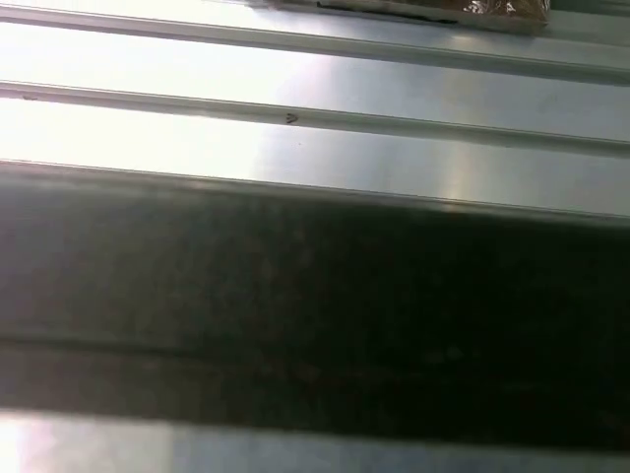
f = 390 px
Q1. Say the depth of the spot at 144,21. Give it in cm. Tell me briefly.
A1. Seen from the camera, the spot at 144,21 lies at a depth of 19.9 cm.

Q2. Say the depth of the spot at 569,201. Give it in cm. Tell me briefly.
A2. Seen from the camera, the spot at 569,201 lies at a depth of 19.8 cm.

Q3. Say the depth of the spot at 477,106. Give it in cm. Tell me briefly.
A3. Seen from the camera, the spot at 477,106 lies at a depth of 20.3 cm.

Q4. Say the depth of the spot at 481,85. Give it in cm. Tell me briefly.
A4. Seen from the camera, the spot at 481,85 lies at a depth of 20.4 cm.

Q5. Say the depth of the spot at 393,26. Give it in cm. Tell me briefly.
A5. Seen from the camera, the spot at 393,26 lies at a depth of 20.4 cm.

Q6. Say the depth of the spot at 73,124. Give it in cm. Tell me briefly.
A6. Seen from the camera, the spot at 73,124 lies at a depth of 19.4 cm.

